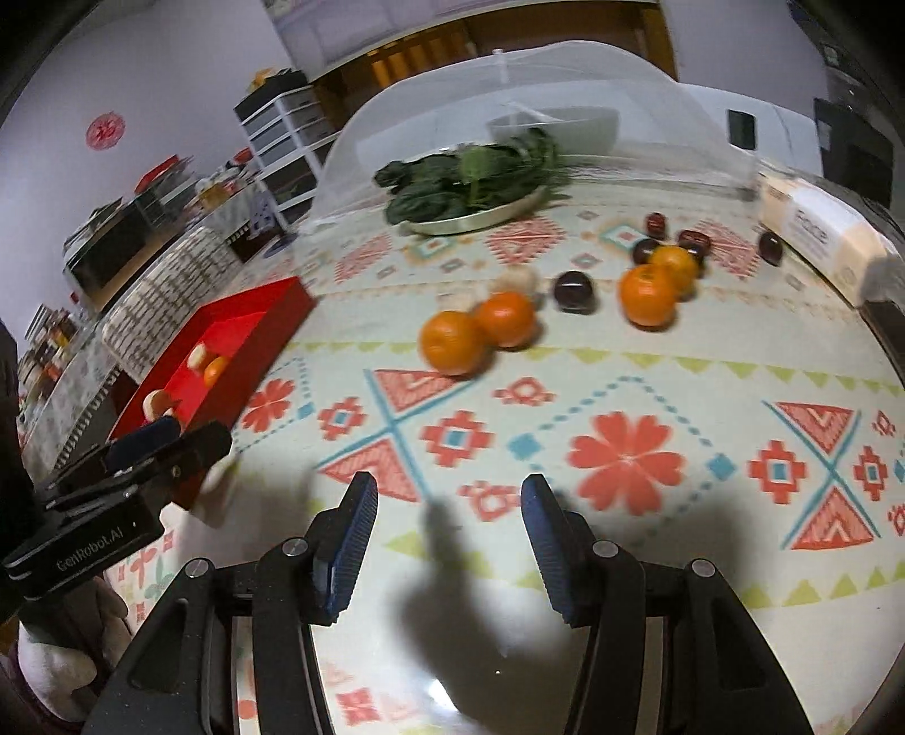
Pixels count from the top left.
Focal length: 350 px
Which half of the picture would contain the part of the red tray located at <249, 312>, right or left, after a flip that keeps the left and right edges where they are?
Left.
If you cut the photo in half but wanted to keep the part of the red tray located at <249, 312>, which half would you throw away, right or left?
Right.
